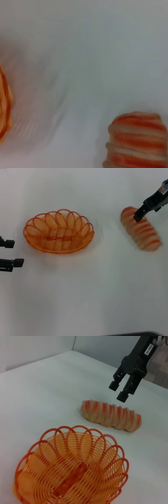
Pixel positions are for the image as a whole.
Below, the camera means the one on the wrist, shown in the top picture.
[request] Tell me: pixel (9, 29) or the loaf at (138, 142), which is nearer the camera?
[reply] the loaf at (138, 142)
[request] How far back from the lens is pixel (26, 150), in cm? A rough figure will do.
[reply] about 27 cm
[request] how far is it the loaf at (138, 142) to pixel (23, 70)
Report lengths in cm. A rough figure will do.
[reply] about 16 cm
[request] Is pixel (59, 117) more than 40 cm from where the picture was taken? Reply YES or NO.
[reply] NO
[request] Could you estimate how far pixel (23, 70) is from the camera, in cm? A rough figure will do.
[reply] about 29 cm
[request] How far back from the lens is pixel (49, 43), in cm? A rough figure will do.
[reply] about 29 cm
